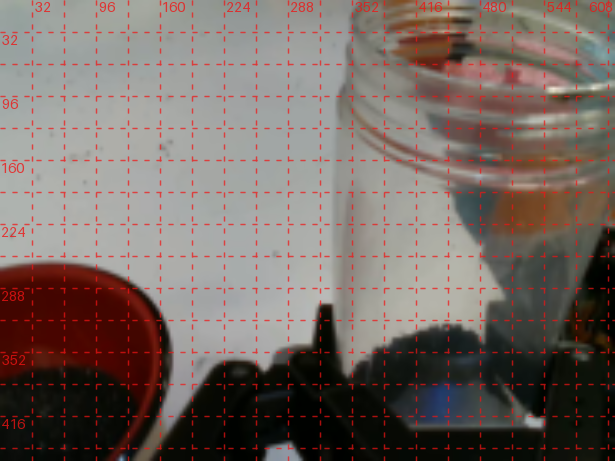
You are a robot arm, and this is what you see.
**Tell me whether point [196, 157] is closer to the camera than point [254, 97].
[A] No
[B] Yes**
B

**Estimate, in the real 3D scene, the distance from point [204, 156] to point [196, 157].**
0.6 cm

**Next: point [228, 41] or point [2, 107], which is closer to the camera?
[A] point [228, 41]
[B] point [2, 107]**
B

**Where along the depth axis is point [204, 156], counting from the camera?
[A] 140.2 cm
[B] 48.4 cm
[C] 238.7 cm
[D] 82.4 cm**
B

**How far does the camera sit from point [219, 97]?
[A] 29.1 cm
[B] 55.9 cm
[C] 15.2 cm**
B

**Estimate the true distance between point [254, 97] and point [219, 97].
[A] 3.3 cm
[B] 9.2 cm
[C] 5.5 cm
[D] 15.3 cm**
A

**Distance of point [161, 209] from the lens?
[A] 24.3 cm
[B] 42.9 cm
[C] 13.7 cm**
B

